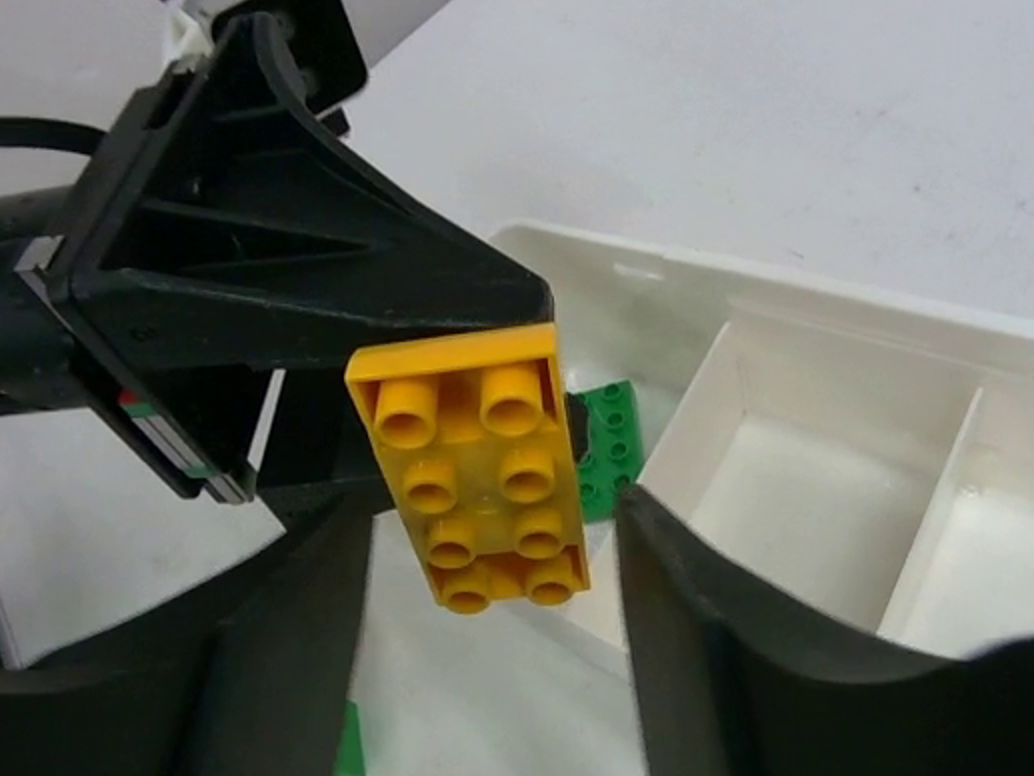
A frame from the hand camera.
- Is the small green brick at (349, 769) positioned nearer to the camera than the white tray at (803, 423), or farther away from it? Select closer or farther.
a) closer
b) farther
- a)
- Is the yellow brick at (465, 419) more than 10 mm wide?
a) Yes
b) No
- a)
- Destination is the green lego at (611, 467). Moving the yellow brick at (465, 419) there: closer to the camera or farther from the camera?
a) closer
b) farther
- b)
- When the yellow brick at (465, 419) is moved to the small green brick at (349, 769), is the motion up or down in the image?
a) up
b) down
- b)
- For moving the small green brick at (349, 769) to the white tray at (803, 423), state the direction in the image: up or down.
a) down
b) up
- b)
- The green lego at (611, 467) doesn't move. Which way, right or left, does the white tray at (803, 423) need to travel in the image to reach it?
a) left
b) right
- a)
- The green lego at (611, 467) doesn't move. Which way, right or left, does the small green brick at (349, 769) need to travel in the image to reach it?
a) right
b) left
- a)
